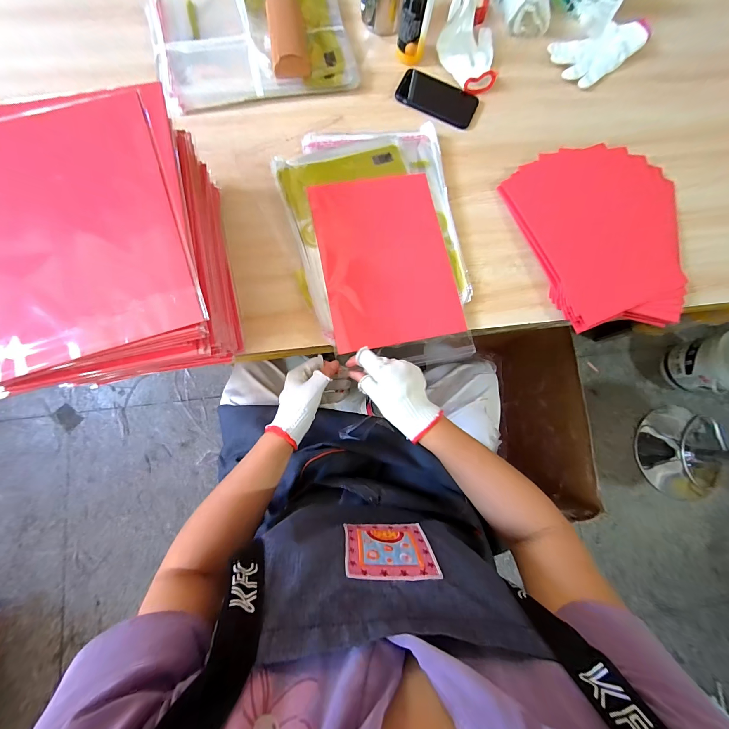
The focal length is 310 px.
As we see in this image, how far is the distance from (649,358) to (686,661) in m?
1.186

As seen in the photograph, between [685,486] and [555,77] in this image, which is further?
[685,486]

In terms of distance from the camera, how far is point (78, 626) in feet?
3.516

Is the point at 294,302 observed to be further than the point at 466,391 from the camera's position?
No

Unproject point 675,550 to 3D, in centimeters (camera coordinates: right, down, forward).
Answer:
(124.8, 74.9, 123.4)

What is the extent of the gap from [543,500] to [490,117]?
2.216 ft

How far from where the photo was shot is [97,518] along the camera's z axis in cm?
110.8

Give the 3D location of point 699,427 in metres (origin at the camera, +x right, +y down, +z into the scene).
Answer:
(1.444, 0.271, 1.322)

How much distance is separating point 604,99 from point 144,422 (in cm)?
163.7

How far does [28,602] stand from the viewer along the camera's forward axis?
3.536ft

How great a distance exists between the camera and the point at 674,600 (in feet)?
3.977

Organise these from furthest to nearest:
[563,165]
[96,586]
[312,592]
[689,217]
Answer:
[96,586] > [689,217] > [563,165] > [312,592]

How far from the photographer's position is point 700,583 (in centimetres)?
122.9

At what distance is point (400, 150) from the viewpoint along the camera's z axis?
1.772ft

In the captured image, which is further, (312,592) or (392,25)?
(392,25)

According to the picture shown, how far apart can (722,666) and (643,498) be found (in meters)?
0.648

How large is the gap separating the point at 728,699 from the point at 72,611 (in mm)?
2410

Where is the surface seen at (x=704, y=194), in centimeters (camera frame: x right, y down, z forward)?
(74.3, -37.2, 67.0)

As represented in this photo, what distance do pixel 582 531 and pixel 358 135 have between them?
5.195 feet

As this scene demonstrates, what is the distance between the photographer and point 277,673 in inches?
7.17

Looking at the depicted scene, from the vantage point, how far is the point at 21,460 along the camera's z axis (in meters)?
1.117

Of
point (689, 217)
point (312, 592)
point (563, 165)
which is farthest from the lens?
point (689, 217)

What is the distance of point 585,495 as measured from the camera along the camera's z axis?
0.838 meters
